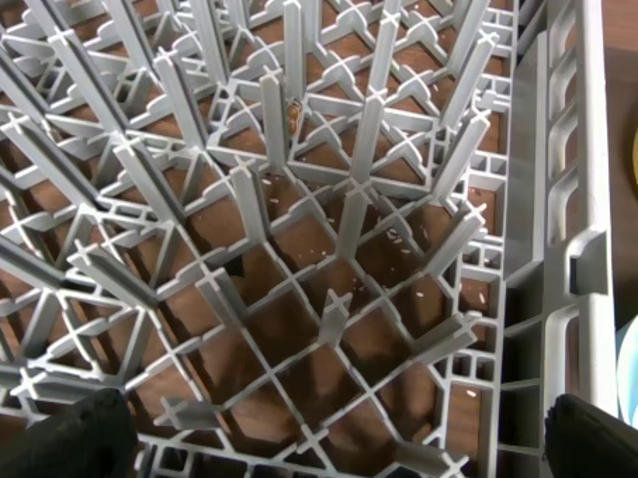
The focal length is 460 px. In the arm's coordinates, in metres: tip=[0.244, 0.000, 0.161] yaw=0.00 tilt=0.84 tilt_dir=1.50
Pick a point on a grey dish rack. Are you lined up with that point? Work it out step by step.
Grey dish rack: at (540, 335)
Going straight down, the gripper lands at: (312, 427)
Error right in the image ≈ 0.110 m
Error up in the image ≈ 0.043 m
Image right, in the arm's axes = (cos(yaw), sin(yaw)) = (cos(0.00), sin(0.00)) = (1.000, 0.000)
Image up, in the arm's axes = (-sin(yaw), cos(yaw)) = (0.000, 1.000)
Move = error right · image right + error up · image up = 0.110 · (1.000, 0.000) + 0.043 · (0.000, 1.000) = (0.110, 0.043) m
New position = tip + move = (0.244, 0.000) + (0.110, 0.043) = (0.354, 0.043) m
Distance to move = √(0.110² + 0.043²) = 0.118 m
Lined up (within 0.02 m)? 0.118 ≥ 0.02, so no
